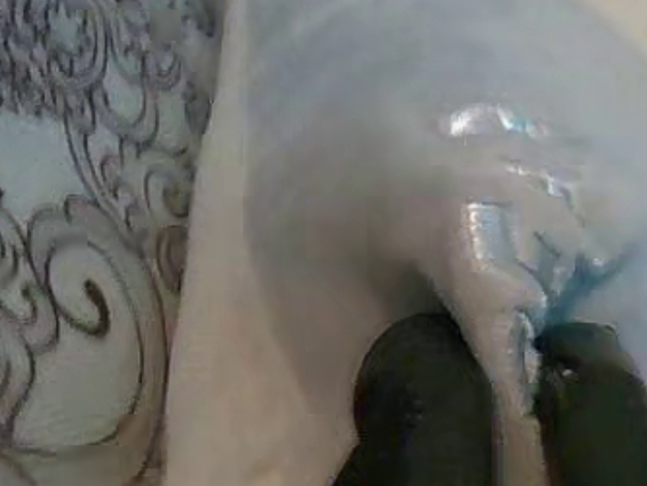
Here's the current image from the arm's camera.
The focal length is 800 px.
Operator: The spot at <37, 278> — depth?
[a] 1 in
[b] 2 in
[c] 6 in
[d] 4 in
Robot: [c]
Operator: Work out whether the spot at <195, 45> or the spot at <94, 368> is the more distant one.
[a] the spot at <94, 368>
[b] the spot at <195, 45>
Robot: [b]
Operator: In this image, which is closer: the spot at <531, 243> or the spot at <121, 387>?
[a] the spot at <531, 243>
[b] the spot at <121, 387>
Robot: [a]
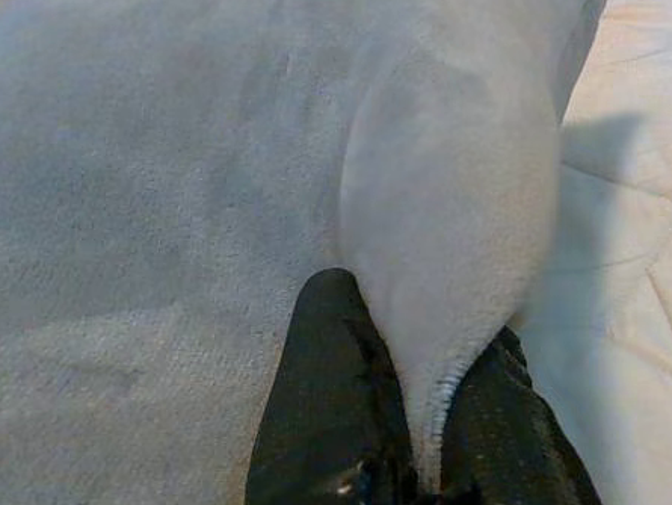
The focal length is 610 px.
Operator: The spot at <15, 402> — depth? Round it.
Robot: 4 in
Operator: Work out whether the spot at <429, 218> or the spot at <326, 6> is the more distant one.
[a] the spot at <429, 218>
[b] the spot at <326, 6>
Robot: [b]
Operator: In this image, which is closer: the spot at <431, 475> or the spot at <447, 82>?
[a] the spot at <431, 475>
[b] the spot at <447, 82>
Robot: [a]
